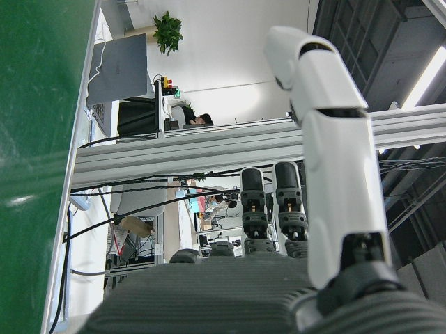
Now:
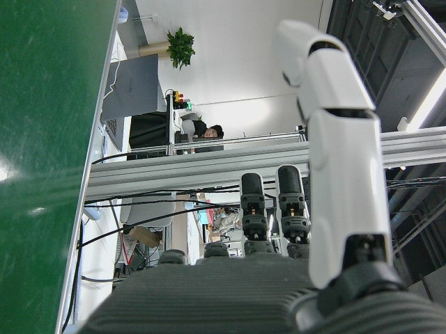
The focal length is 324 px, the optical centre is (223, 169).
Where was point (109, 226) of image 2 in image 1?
[98, 216]
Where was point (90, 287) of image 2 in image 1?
[81, 281]
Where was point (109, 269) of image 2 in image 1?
[100, 261]
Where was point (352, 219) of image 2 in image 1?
moved
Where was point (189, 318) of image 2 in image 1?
on the gripper
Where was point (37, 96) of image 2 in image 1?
[9, 62]
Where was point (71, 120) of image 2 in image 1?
[52, 95]
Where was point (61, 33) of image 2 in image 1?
out of view
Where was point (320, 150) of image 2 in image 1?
moved
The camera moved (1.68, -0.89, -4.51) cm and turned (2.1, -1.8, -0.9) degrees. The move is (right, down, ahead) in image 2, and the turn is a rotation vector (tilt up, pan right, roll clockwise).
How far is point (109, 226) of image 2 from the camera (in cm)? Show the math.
Same point in image 1: (98, 216)
Lens distortion: small
Corrected for the turn = (98, 216) rotated by (-2.1, 1.8, 0.9) degrees = (108, 226)
Shift in x = 108 - 109 = -1 px, too small to triangulate
Estimated depth ~ 118.4 cm
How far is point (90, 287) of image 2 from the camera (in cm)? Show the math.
Same point in image 1: (81, 281)
Lens distortion: small
Corrected for the turn = (81, 281) rotated by (-2.1, 1.8, 0.9) degrees = (89, 291)
Shift in y = 291 - 287 = 4 px, too small to triangulate
Estimated depth ~ 98.2 cm
